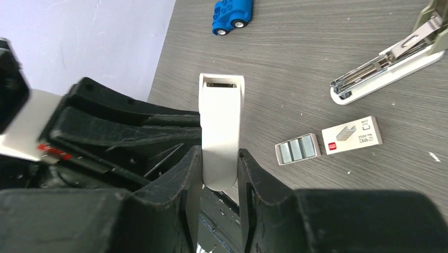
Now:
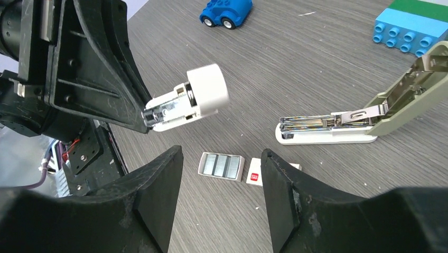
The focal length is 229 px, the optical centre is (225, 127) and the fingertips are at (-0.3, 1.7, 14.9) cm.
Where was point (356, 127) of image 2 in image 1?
[415, 54]
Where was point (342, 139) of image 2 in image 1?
[404, 72]
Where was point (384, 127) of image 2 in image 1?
[446, 38]
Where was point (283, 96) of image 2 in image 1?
[323, 61]
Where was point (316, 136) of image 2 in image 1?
[375, 82]
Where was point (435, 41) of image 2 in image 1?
out of view
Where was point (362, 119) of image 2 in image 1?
[417, 43]
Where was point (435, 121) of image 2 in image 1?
out of view
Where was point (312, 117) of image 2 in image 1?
[362, 67]
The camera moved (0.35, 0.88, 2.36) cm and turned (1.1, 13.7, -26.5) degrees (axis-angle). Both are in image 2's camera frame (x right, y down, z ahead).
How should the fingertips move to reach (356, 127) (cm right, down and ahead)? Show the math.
In image 1: (415, 54)
Lens distortion: small
Corrected for the turn = (415, 54) rotated by (-1.1, -13.7, 26.5) degrees = (347, 136)
Parallax in x = 347 - 356 = -9 px, too small to triangulate
Depth by eye: about 21.9 cm
Right of the camera: about 12.7 cm
Down from the camera: about 0.0 cm
From the fingertips = (right, down, depth) - fingertips = (12.7, 0.0, 21.9) - (-0.3, 1.7, 14.9) = (13.0, -1.7, 7.0) cm
Would closing now pinch that exact spot? no
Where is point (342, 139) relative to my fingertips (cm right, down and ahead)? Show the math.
In image 1: (404, 72)
Lens distortion: small
Corrected for the turn = (404, 72) rotated by (-1.1, -13.7, 26.5) degrees = (333, 146)
Parallax in x = 333 - 342 = -9 px, too small to triangulate
Depth by eye: about 23.7 cm
Right of the camera = (x - centre x) * depth / focal length = (342 - 225) * 23.7 / 229 = 12.1 cm
Down from the camera = (y - centre y) * depth / focal length = (139 - 127) * 23.7 / 229 = 1.2 cm
From the fingertips = (right, down, depth) - fingertips = (12.1, 1.2, 23.7) - (-0.3, 1.7, 14.9) = (12.4, -0.5, 8.8) cm
Would closing now pinch that exact spot? no
